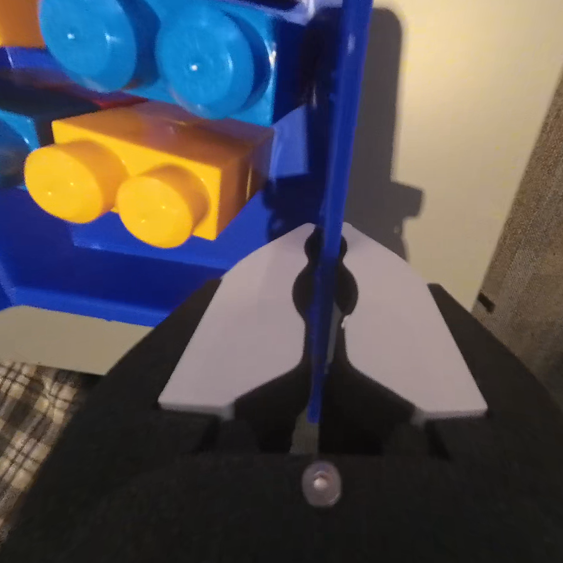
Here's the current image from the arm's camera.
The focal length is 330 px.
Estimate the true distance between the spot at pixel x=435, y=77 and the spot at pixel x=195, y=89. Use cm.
12.5cm
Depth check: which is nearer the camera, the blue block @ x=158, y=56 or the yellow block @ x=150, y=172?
The blue block
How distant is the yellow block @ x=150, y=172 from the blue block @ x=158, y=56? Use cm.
3.5cm
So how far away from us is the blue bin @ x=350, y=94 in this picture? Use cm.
7.7cm
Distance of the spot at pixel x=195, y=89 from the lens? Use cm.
8.9cm
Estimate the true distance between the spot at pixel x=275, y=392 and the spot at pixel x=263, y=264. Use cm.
4.3cm
